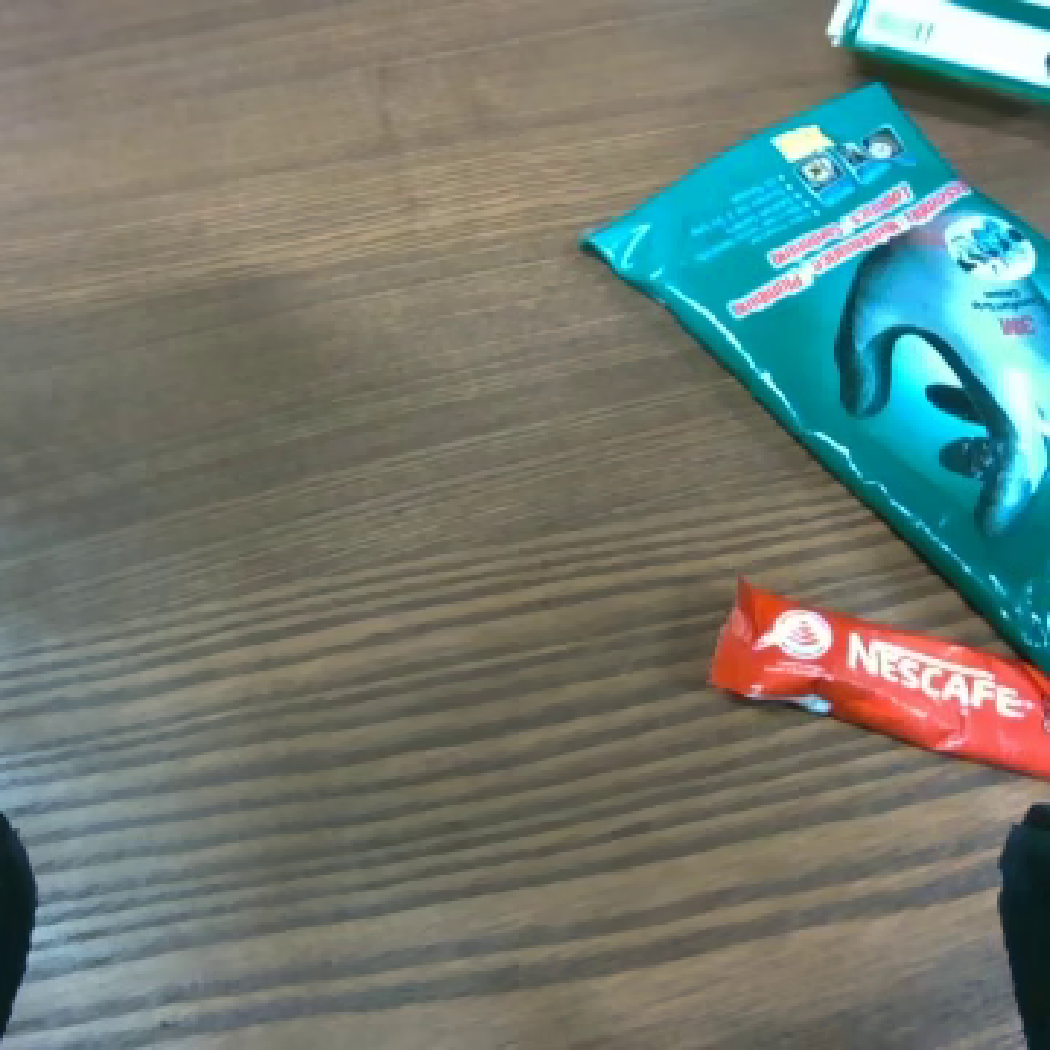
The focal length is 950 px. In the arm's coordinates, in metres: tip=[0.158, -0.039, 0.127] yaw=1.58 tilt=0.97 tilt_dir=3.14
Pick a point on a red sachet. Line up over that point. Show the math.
Red sachet: pixel (963, 701)
Spot straight below the gripper: (503, 970)
Gap right in the image ≈ 0.119 m
Gap up in the image ≈ 0.064 m
Image right, in the arm's axes = (cos(yaw), sin(yaw)) = (cos(1.58), sin(1.58)) = (-0.009, 1.000)
Image up, in the arm's axes = (-sin(yaw), cos(yaw)) = (-1.000, -0.009)
Move = gap right * image right + gap up * image up = 0.119 * (-0.009, 1.000) + 0.064 * (-1.000, -0.009) = (-0.065, 0.118) m
Target = tip + move = (0.158, -0.039) + (-0.065, 0.118) = (0.093, 0.079) m
Length of the move = sqrt((-0.065)^2 + 0.118^2) = 0.135 m
Lined up to begin with (within 0.02 m)? 0.135 >= 0.02, so no
